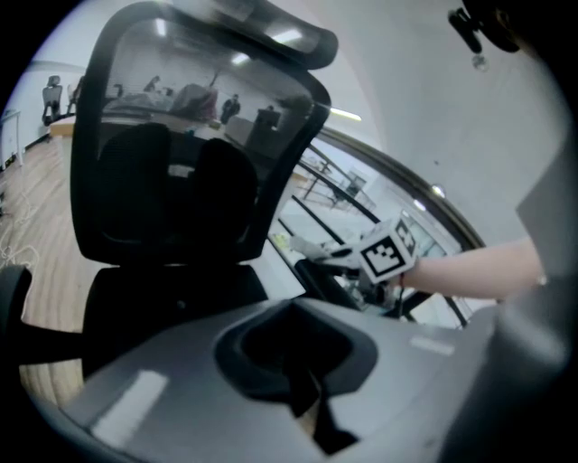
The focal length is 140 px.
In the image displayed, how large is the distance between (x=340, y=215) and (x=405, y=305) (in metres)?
3.237

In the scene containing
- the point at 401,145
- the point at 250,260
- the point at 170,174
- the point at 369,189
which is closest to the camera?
the point at 170,174

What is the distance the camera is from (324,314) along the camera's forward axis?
2.99 inches

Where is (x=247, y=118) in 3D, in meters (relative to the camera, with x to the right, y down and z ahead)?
(-0.079, -0.216, 0.208)

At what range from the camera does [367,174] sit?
408.8 cm

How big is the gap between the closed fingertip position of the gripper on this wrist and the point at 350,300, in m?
0.230

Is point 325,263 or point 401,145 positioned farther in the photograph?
point 401,145

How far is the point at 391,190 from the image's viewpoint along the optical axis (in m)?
4.575

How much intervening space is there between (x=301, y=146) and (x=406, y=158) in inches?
178.48

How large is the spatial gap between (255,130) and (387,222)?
295mm

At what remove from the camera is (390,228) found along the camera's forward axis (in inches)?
6.29

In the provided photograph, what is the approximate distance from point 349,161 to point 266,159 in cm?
498.8

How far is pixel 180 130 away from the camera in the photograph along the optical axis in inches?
6.09

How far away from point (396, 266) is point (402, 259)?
0.013 m

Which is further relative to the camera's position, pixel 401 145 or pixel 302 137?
pixel 401 145

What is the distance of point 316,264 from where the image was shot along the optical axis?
11.96 inches

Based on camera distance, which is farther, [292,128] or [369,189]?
[369,189]

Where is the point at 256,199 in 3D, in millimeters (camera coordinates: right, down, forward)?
(-78, -75, 307)

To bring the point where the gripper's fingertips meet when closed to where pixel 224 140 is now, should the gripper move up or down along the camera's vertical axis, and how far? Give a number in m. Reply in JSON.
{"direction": "up", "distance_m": 0.218}

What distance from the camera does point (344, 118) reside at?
3.405 m

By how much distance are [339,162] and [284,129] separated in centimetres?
485.6

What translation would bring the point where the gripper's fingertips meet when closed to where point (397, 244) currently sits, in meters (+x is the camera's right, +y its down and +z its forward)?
(0.139, -0.036, 0.046)

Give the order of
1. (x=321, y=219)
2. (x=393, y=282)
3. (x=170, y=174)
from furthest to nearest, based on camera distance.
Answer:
(x=321, y=219), (x=393, y=282), (x=170, y=174)

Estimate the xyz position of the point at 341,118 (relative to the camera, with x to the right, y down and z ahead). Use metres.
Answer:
(1.688, -3.679, 3.479)

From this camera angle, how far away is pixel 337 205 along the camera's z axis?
129.57 inches

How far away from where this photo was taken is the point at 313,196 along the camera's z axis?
272.3cm

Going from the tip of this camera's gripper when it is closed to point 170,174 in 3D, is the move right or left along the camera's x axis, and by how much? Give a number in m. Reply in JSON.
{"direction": "left", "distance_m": 0.212}
